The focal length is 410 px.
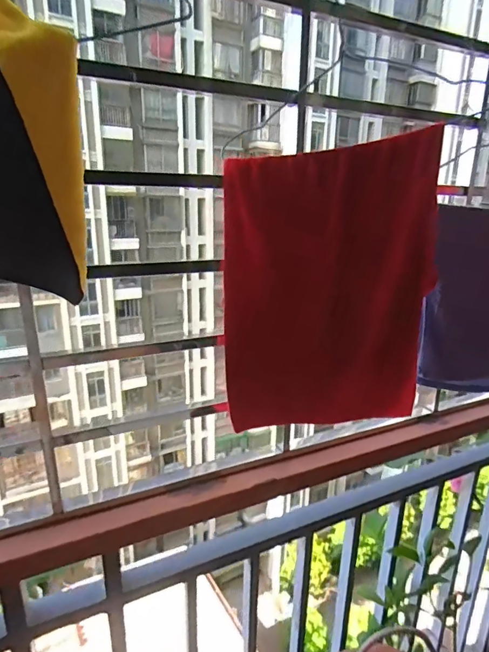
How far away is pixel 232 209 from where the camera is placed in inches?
22.49

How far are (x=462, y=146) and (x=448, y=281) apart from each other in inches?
9.75

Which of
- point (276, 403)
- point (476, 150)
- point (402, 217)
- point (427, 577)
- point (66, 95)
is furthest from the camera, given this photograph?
point (427, 577)

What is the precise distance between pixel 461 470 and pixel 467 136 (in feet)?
2.292

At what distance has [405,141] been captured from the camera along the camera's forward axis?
0.546 m

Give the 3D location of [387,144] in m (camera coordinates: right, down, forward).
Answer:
(0.193, -0.244, 0.548)

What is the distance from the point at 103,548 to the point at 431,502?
73.8cm

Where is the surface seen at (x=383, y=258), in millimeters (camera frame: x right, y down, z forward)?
(202, -98, 593)

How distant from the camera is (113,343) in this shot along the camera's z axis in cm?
58.8

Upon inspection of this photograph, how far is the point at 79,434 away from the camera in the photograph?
23.21 inches

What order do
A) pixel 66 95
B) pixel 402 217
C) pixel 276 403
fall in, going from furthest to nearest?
pixel 276 403 > pixel 402 217 > pixel 66 95

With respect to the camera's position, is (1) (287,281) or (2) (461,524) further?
(2) (461,524)

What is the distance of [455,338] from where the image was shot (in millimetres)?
806

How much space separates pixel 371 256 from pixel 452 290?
1.036ft

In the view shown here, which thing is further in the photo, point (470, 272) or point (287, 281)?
point (470, 272)

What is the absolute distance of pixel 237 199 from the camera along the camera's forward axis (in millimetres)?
568

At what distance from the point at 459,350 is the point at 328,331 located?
343 millimetres

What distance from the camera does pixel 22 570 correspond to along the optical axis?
0.561 metres

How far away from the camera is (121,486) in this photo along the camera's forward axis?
634 millimetres

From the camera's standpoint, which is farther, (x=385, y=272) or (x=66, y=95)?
(x=385, y=272)

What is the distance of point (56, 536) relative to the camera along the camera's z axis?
22.99 inches

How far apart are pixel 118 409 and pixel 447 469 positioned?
72.6 centimetres

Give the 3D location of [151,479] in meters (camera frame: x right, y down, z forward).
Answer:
(-0.151, 0.250, 0.662)
